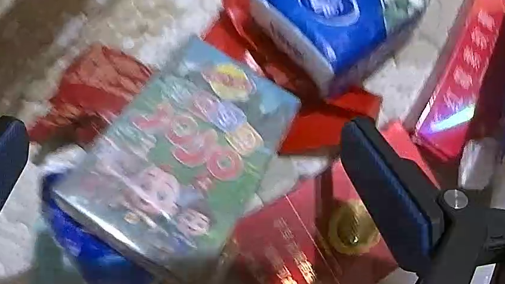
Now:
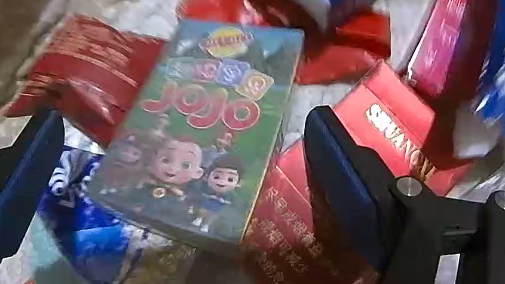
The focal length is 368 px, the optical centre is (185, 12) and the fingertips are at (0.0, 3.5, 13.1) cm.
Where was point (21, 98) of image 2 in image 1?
[40, 125]
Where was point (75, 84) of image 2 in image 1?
[104, 117]
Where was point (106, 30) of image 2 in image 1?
[134, 65]
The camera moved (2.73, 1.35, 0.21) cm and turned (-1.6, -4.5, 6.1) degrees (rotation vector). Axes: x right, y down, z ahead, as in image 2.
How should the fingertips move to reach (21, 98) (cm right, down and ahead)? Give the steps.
Same point in image 1: (40, 125)
Lens distortion: significant, but it mostly cancels in the depth
Corrected for the turn = (40, 125) rotated by (1.6, 4.5, -6.1) degrees = (85, 124)
Parallax in x = 85 − 21 = 64 px
Pixels from centre = 85 − 185 = -100 px
Depth = (focal length × move right − pixels from centre × move ahead) / parallax = (368 × 2.73 − (-100) × 0.21) / 64 = (1004.64 − (-21)) / 64 = 1025.64 / 64 = 16.0 cm
Right of the camera ≈ -7.8 cm
Down from the camera ≈ 4.1 cm
Offset = (right, down, depth) − fingertips = (-7.8, 4.1, 16.0) − (0.0, 3.5, 13.1) = (-7.8, 0.6, 2.9) cm
If I closed now, would that point be between the fingertips? no
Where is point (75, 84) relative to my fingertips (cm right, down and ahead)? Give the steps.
Same point in image 1: (104, 117)
Lens distortion: small
Corrected for the turn = (104, 117) rotated by (1.6, 4.5, -6.1) degrees = (145, 111)
Parallax in x = 145 − 75 = 70 px
Pixels from centre = 145 − 185 = -40 px
Depth = (focal length × move right − pixels from centre × move ahead) / parallax = (368 × 2.73 − (-40) × 0.21) / 70 = (1004.64 − (-8.4)) / 70 = 1013.04 / 70 = 14.5 cm
Right of the camera ≈ -4.5 cm
Down from the camera ≈ 2.9 cm
Offset = (right, down, depth) − fingertips = (-4.5, 2.9, 14.5) − (0.0, 3.5, 13.1) = (-4.5, -0.6, 1.4) cm
If I closed now, would that point be between the fingertips? maybe
